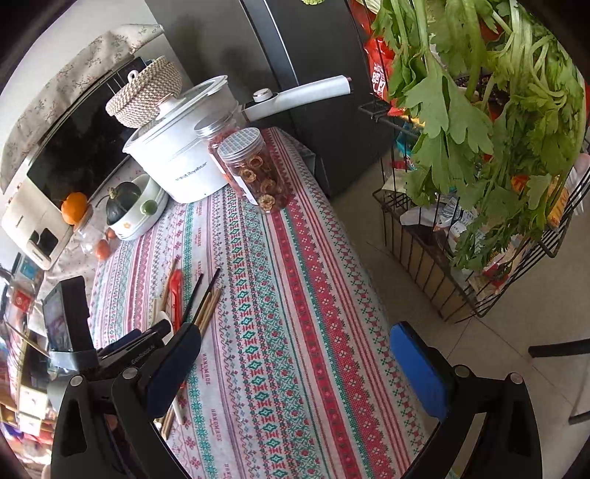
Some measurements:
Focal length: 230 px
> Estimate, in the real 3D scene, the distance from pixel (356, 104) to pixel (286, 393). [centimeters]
66 cm.
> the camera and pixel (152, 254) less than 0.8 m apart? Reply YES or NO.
YES.
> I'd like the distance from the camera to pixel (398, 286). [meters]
0.51 m.
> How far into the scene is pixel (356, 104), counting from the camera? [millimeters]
508 mm.
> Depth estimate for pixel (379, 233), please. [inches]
24 in.
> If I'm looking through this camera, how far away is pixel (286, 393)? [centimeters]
20 cm.
